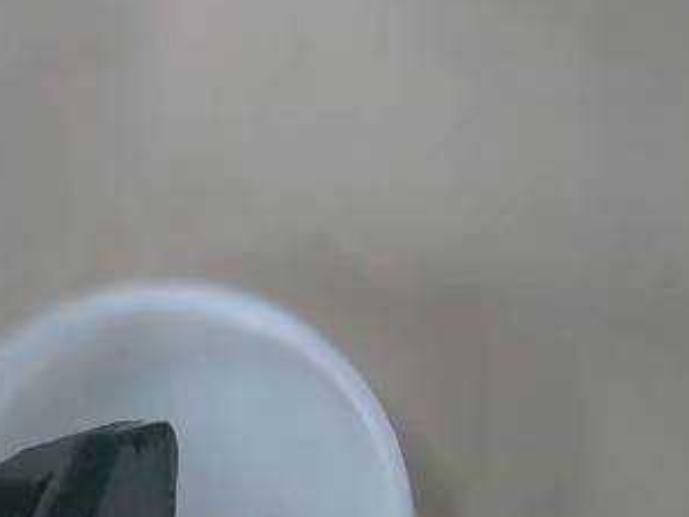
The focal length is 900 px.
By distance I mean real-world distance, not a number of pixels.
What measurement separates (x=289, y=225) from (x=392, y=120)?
0.069 feet

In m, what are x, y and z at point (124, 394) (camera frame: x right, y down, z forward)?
(-0.030, 0.018, 0.121)

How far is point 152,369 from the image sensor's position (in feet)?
0.400

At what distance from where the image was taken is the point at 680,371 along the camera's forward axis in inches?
4.63

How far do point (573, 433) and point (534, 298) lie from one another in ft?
0.063

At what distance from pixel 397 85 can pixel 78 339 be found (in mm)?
57

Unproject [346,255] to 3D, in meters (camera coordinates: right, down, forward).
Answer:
(0.000, 0.000, 0.126)

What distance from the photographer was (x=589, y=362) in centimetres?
12.0

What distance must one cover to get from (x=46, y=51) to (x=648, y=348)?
0.314ft

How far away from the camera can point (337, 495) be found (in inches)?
4.59

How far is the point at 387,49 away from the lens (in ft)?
0.435

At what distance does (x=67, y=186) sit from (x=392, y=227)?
0.153ft

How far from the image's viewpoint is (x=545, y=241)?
12.4 cm

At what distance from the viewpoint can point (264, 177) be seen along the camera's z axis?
13.0 centimetres

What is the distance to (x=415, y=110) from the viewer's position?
130mm

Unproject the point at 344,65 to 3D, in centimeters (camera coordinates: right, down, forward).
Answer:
(0.0, -2.7, 13.3)

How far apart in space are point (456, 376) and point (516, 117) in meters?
0.038

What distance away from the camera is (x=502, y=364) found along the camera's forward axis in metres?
0.121
